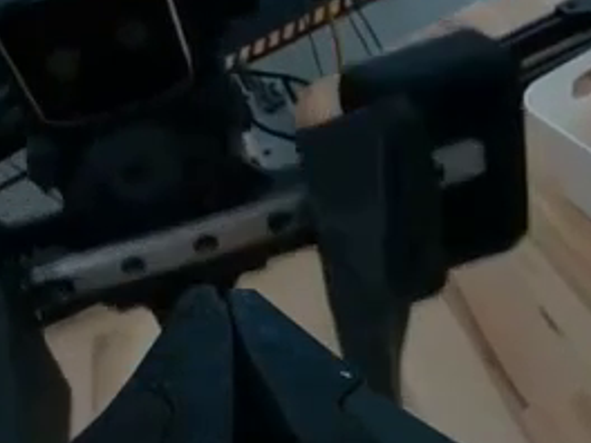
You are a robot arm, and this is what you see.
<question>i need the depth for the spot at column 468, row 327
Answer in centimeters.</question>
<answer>49.3 centimeters</answer>
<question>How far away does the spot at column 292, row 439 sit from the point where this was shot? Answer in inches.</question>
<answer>2.7 inches</answer>
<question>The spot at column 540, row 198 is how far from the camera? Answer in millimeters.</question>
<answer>551 millimeters</answer>
